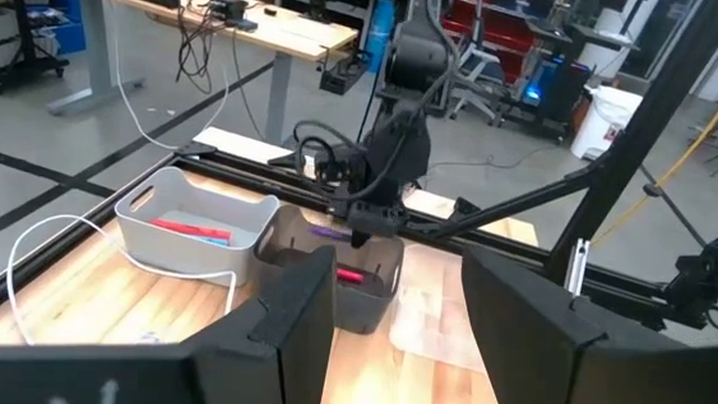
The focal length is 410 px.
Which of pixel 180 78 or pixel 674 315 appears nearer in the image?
pixel 674 315

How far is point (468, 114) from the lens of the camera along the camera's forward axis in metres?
4.041

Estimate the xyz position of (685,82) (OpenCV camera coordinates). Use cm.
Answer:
(43.6, -16.0, 53.5)

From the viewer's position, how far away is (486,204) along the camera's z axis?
268.2 cm

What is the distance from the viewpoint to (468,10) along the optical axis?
393.3 cm

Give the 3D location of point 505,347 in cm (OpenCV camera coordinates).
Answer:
(2.9, 2.9, 8.2)

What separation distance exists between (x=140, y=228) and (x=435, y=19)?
458mm

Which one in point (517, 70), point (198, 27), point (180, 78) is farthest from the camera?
point (517, 70)

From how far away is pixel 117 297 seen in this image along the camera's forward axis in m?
0.531

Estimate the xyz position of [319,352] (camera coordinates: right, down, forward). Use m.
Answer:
(-0.008, 0.031, 0.085)

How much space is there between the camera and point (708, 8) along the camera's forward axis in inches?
19.49

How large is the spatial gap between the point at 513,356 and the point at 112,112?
3034 mm

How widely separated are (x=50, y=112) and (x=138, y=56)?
116.4 centimetres

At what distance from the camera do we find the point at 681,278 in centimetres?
72.4

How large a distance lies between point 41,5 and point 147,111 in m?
1.030

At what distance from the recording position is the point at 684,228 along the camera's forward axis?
3.029 meters

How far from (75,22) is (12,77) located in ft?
2.338

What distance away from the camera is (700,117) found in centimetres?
490.1

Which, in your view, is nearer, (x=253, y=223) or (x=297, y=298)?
(x=297, y=298)

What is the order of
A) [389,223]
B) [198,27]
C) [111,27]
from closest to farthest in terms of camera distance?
1. [389,223]
2. [198,27]
3. [111,27]

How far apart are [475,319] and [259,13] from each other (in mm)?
2495

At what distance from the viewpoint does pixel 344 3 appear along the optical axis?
3943 millimetres

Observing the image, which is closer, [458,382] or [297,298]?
[297,298]
